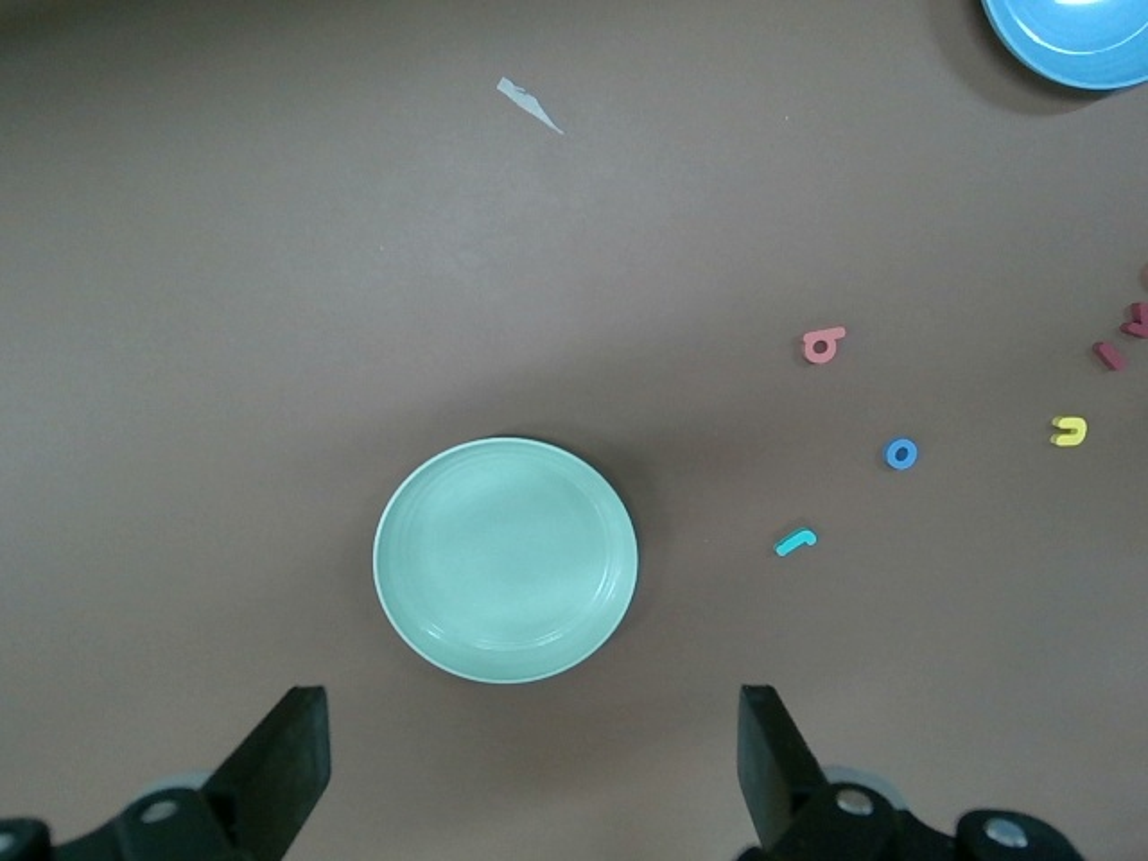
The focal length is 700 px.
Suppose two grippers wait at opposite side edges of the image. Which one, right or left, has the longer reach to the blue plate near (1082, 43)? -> left
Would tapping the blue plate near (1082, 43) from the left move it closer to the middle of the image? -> no
